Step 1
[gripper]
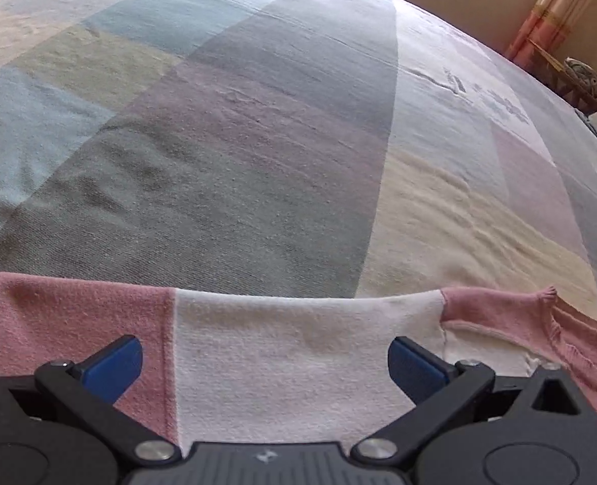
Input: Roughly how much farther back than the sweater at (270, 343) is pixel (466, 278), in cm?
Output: 9.0
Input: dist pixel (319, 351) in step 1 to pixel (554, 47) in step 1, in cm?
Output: 228.5
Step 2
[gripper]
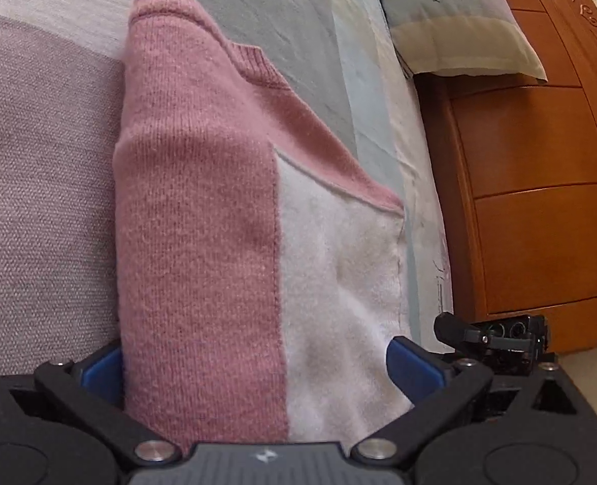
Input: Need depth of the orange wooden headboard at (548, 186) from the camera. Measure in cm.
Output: 73.3
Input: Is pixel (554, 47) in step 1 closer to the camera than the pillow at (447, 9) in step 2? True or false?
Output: False
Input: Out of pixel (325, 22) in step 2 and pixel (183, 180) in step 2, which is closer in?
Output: pixel (183, 180) in step 2
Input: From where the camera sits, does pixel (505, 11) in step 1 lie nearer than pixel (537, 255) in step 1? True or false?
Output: False
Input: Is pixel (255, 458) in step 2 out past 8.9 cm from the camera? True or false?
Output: False
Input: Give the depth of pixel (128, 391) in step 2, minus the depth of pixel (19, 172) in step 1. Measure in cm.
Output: -10.6
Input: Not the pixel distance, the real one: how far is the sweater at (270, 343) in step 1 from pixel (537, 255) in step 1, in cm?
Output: 32.7
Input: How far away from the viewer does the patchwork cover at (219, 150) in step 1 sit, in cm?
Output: 29.4
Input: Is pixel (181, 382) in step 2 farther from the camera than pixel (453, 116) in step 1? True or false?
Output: False
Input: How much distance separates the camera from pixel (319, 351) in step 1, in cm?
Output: 21.4
